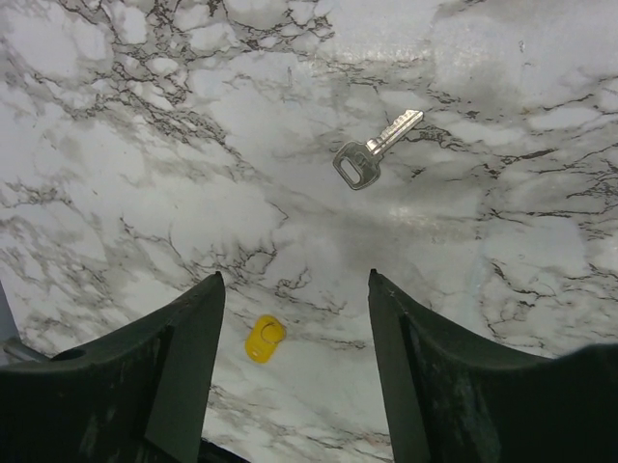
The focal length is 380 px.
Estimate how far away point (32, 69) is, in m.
0.29
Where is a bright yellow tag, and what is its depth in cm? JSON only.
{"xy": [266, 335], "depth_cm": 27.6}
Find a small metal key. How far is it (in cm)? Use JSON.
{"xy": [365, 156], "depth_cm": 19.9}
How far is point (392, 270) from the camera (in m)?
0.21
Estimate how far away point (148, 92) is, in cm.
25.0
